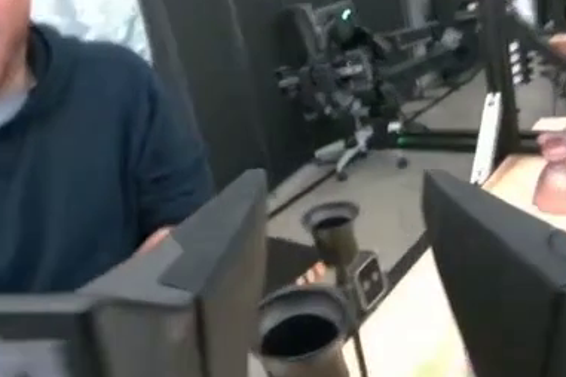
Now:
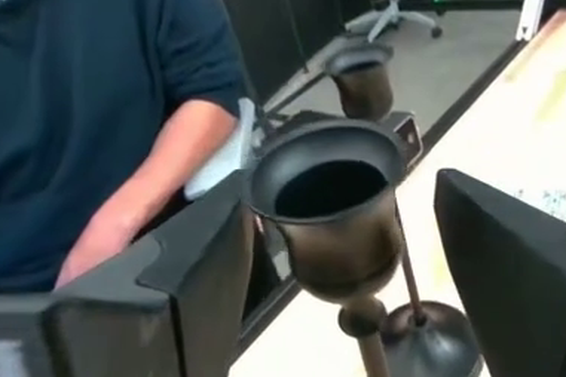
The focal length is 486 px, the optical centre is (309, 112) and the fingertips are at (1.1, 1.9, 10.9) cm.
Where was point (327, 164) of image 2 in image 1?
[297, 316]
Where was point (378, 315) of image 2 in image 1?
out of view
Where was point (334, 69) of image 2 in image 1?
[311, 223]
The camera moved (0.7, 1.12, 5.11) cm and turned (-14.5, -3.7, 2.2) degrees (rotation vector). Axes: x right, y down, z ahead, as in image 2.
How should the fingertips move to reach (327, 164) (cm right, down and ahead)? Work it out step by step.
In image 1: (297, 316)
Lens distortion: small
Corrected for the turn = (297, 316) rotated by (14.5, 3.7, -2.2) degrees = (333, 182)
Shift in y = 182 - 164 = 18 px
Pixels from centre = 182 - 112 = 70 px
Depth = (focal length * move down - pixels from centre * move ahead) / shift = (486 * 1.12 - 70 * 5.11) / 18 = (544.32 - 357.7) / 18 = 186.62 / 18 = 10.4 cm
Right of the camera = (x - centre x) * depth / focal length = (327 - 309) * 10.4 / 486 = 0.4 cm
Down from the camera = (y - centre y) * depth / focal length = (164 - 112) * 10.4 / 486 = 1.1 cm
From the fingertips = (right, down, depth) - fingertips = (0.4, 1.1, 10.4) - (1.1, 1.9, 10.9) = (-0.7, -0.8, -0.5) cm
Between the fingers? yes
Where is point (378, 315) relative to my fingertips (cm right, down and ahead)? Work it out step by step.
In image 1: out of view, so can't triangulate
Estimated depth ~ 12.3 cm
Right of the camera = (x - centre x) * depth / focal length = (378 - 309) * 12.3 / 486 = 1.7 cm
Down from the camera = (y - centre y) * depth / focal length = (315 - 112) * 12.3 / 486 = 5.1 cm
From the fingertips = (right, down, depth) - fingertips = (1.7, 5.1, 12.3) - (1.1, 1.9, 10.9) = (0.6, 3.2, 1.4) cm
Between the fingers? no
